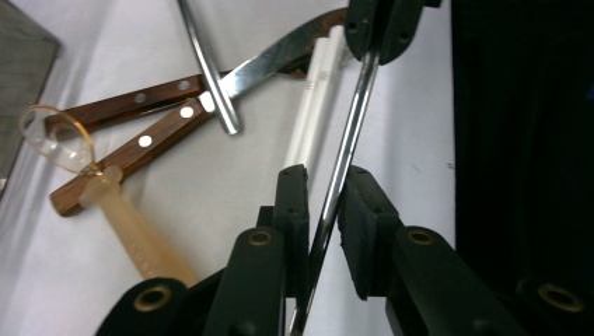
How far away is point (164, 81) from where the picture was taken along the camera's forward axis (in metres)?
0.186

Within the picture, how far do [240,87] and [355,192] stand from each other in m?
0.109

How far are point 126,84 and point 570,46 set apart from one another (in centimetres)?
29.4

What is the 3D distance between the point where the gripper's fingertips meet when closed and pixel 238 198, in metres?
0.063

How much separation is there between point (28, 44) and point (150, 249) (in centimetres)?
14.8

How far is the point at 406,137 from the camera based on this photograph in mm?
159

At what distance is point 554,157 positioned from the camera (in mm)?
183

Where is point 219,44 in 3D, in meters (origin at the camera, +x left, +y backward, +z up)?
(0.048, -0.188, 0.077)

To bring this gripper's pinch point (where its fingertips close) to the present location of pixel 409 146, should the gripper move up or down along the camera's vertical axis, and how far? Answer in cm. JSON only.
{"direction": "up", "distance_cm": 1.9}

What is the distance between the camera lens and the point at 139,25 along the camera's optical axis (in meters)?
0.199

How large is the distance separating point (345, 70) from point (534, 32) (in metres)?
0.161

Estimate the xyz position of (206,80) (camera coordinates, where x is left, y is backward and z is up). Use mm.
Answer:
(50, -167, 48)

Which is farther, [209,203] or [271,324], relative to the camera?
[209,203]

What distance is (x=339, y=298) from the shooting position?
0.143 meters

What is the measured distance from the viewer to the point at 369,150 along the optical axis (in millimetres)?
159

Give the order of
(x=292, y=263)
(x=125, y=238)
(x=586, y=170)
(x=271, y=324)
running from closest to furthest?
1. (x=271, y=324)
2. (x=292, y=263)
3. (x=125, y=238)
4. (x=586, y=170)

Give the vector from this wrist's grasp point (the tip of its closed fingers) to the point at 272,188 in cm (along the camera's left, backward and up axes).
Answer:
(2.2, -4.7, -0.3)

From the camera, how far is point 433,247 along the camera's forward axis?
0.066m

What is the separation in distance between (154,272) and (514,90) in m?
0.251

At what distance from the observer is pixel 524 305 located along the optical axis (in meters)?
0.056

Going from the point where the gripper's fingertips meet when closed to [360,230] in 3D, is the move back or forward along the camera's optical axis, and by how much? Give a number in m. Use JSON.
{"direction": "back", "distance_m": 0.032}

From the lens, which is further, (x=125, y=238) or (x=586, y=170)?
(x=586, y=170)

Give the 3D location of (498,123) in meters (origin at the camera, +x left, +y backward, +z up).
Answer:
(-0.138, -0.207, 0.030)

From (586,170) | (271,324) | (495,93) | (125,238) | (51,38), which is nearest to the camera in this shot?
(271,324)

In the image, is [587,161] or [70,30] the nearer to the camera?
[587,161]

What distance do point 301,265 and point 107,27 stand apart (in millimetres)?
215

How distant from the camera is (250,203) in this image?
0.160 m
